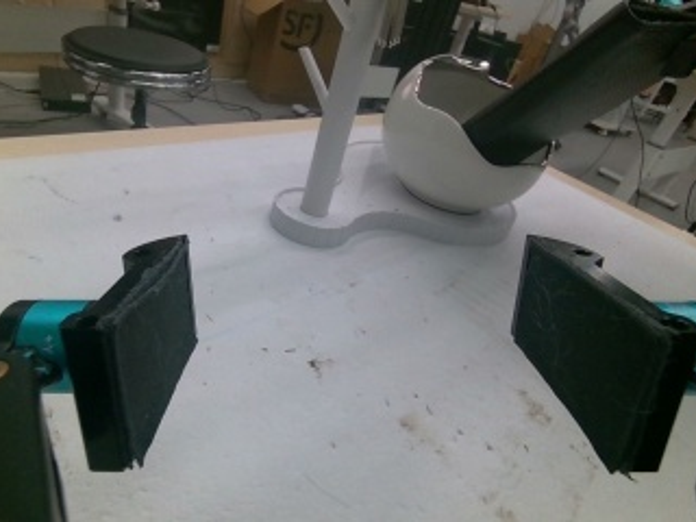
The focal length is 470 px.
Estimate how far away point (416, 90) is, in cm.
34.8
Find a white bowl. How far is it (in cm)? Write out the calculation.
Pixel: (444, 140)
Endpoints: (402, 81), (517, 196)
Apparent size = √((517 - 402)² + (196 - 81)²) = 163 px
Real size ≈ 12.5 cm
Distance from the camera = focal length × real size / apparent size = 470 × 12.5 / 163 = 36.0 cm
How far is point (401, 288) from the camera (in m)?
0.30
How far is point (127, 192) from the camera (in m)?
0.32
